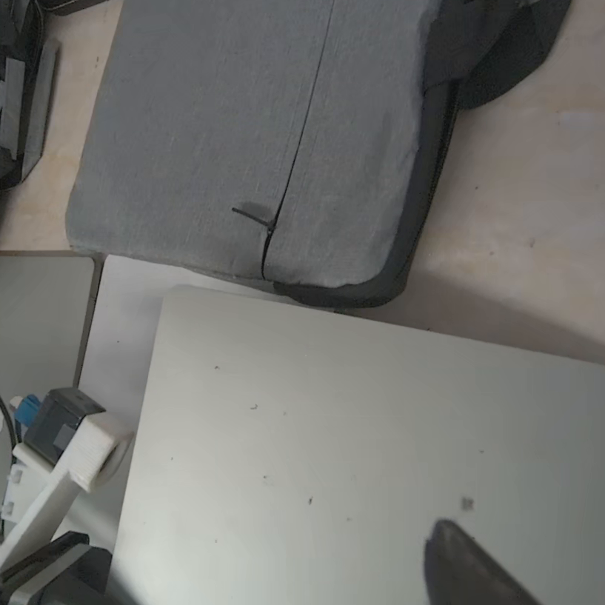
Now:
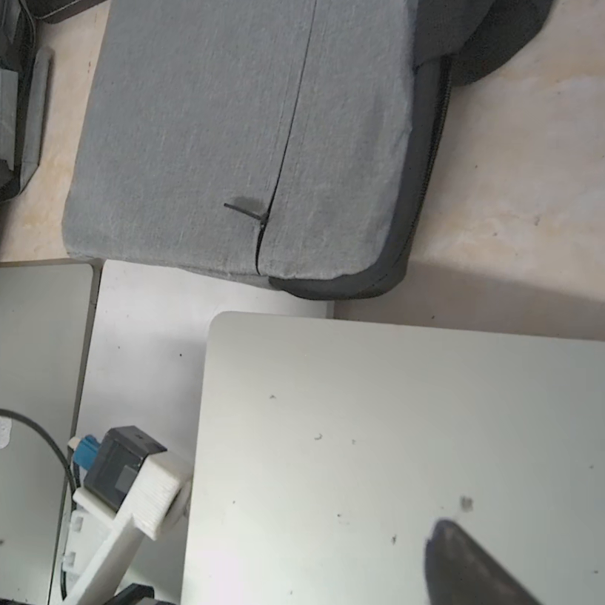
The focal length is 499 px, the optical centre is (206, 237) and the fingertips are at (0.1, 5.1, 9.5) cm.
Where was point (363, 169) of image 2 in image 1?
[369, 184]
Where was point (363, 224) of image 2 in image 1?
[368, 237]
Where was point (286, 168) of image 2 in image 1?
[294, 177]
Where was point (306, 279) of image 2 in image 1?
[311, 286]
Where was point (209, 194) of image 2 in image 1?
[217, 197]
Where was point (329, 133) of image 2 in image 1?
[337, 147]
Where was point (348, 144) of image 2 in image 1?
[356, 159]
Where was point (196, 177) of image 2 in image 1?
[204, 180]
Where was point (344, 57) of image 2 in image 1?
[356, 74]
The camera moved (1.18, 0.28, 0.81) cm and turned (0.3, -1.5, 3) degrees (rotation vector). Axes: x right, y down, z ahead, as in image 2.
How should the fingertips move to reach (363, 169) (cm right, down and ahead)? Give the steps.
In image 1: (369, 184)
Lens distortion: small
With the camera's turn undone = (369, 184) rotated by (-0.3, 1.5, -3) degrees = (381, 177)
Disparity in x = 381 - 363 = 18 px
Pixels from centre = 381 - 206 = 175 px
Depth = (focal length · move right - pixels from centre · move ahead) / disparity = (499 · 1.18 - 175 · 0.81) / 18 = (588.82 - 141.75) / 18 = 447.07 / 18 = 24.8 cm
Right of the camera ≈ 7.8 cm
Down from the camera ≈ -3.1 cm
Offset = (right, down, depth) - fingertips = (7.8, -3.1, 24.8) - (0.1, 5.1, 9.5) = (7.7, -8.2, 15.3) cm
Between the fingers? no
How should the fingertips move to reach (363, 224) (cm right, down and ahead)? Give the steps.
In image 1: (368, 237)
Lens distortion: small
With the camera's turn undone = (368, 237) rotated by (-0.3, 1.5, -3) degrees = (382, 231)
Disparity in x = 382 - 363 = 19 px
Pixels from centre = 382 - 206 = 176 px
Depth = (focal length · move right - pixels from centre · move ahead) / disparity = (499 · 1.18 - 176 · 0.81) / 19 = (588.82 - 142.56) / 19 = 446.26 / 19 = 23.5 cm
Right of the camera = (x - centre x) · depth / focal length = (363 - 206) · 23.5 / 499 = 7.4 cm
Down from the camera = (y - centre y) · depth / focal length = (224 - 237) · 23.5 / 499 = -0.6 cm
Offset = (right, down, depth) - fingertips = (7.4, -0.6, 23.5) - (0.1, 5.1, 9.5) = (7.3, -5.7, 14.0) cm
Between the fingers? no
